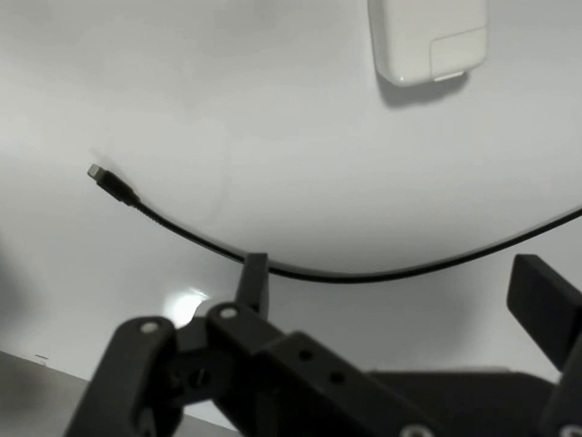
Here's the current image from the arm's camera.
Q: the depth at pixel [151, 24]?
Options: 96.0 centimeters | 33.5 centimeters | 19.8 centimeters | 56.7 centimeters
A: 19.8 centimeters
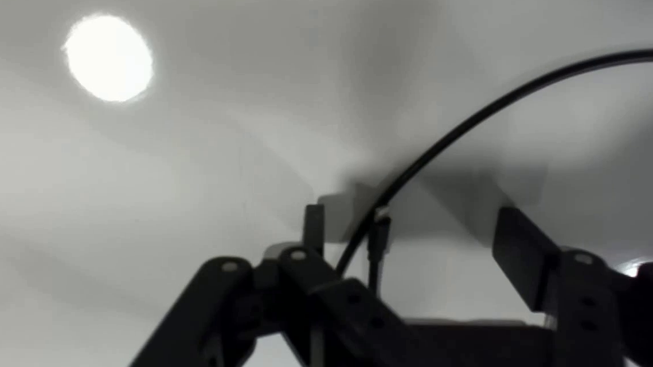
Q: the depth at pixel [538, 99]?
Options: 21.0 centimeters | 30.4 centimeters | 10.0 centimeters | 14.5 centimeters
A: 14.5 centimeters
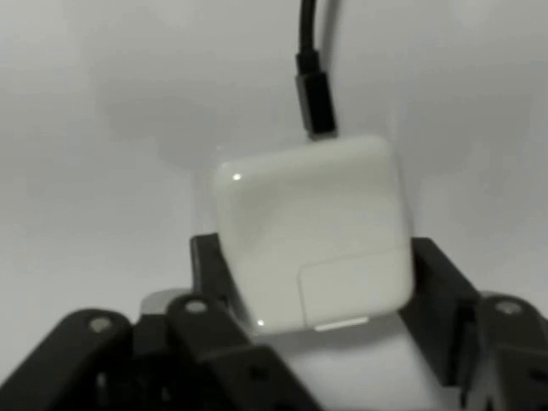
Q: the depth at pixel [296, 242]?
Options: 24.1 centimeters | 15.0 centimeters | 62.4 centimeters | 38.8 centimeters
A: 15.0 centimeters
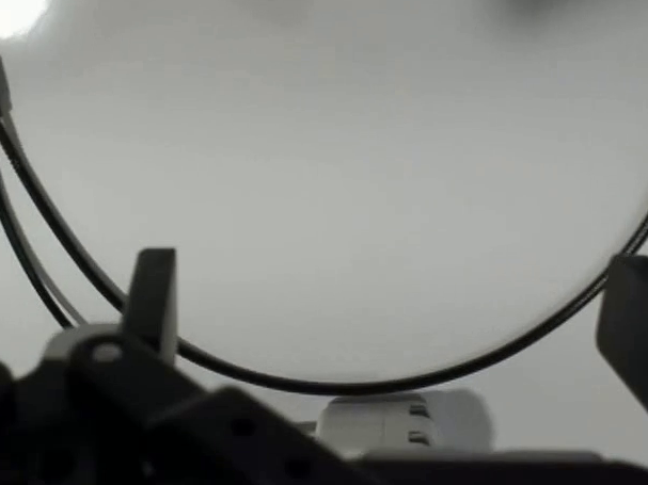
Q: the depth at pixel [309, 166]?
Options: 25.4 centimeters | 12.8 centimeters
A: 25.4 centimeters
